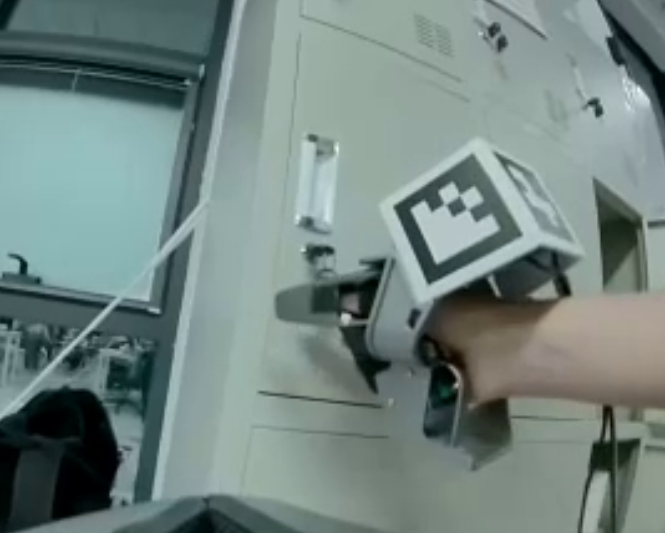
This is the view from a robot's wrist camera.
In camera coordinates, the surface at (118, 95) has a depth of 105.8 centimeters.
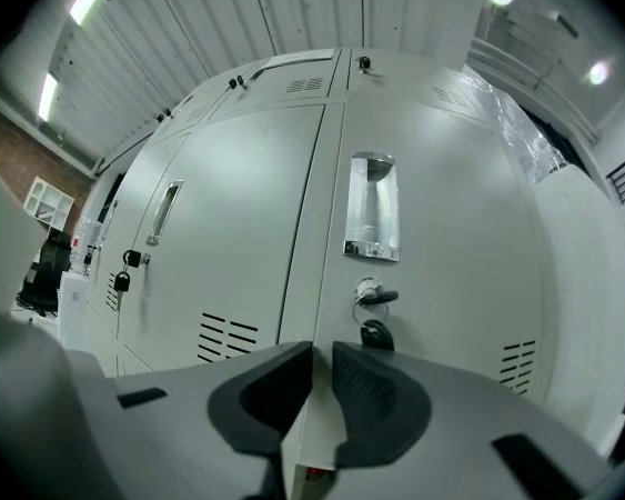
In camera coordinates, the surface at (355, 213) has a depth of 13.1 centimeters.
